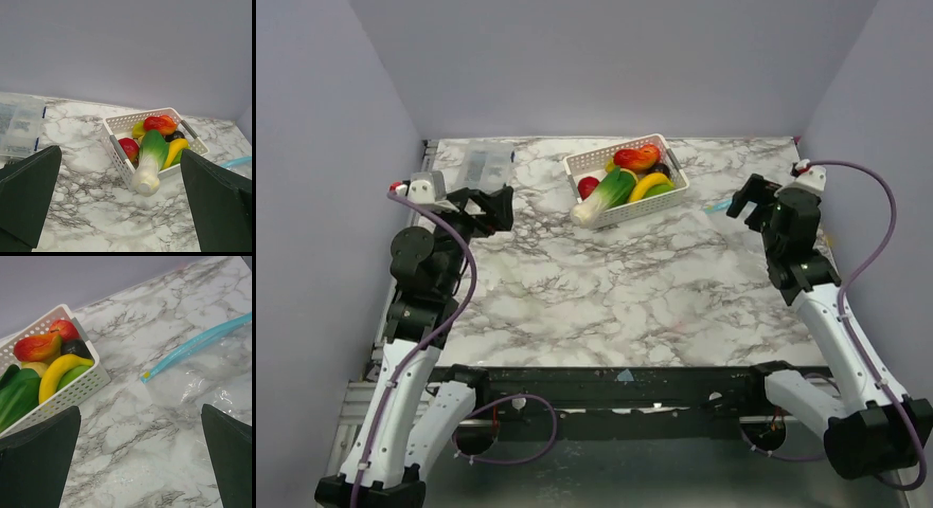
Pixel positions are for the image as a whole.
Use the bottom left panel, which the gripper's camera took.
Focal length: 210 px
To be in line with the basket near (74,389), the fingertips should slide 5.3in left.
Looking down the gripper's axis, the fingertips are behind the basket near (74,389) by 6.5in.
